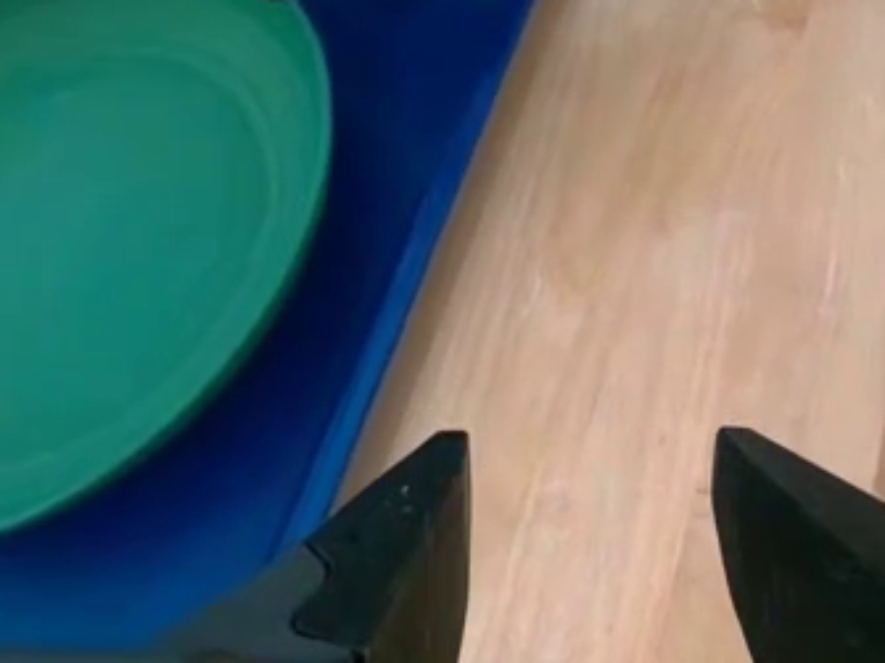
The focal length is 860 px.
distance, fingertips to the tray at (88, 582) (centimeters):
22.5
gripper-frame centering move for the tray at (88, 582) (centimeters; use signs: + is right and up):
(-14.5, -11.2)
